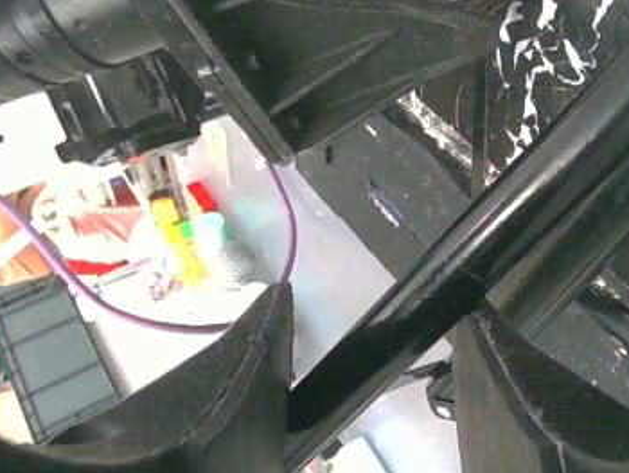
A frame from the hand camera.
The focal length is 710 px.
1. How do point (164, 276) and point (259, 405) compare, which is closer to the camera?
Of point (164, 276) and point (259, 405), the shallower in depth is point (259, 405).
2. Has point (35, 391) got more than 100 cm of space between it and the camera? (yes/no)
Yes
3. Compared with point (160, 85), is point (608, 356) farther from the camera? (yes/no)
No
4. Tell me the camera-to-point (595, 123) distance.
From the viewpoint of this photo, point (595, 123) is 11.1 cm away.
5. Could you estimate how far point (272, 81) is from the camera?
In camera coordinates, point (272, 81) has a depth of 22.3 cm.
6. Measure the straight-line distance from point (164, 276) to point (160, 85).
Point (164, 276) and point (160, 85) are 47.6 cm apart.
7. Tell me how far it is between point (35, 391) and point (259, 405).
distance from point (35, 391) to point (259, 405) is roughly 267.7 cm
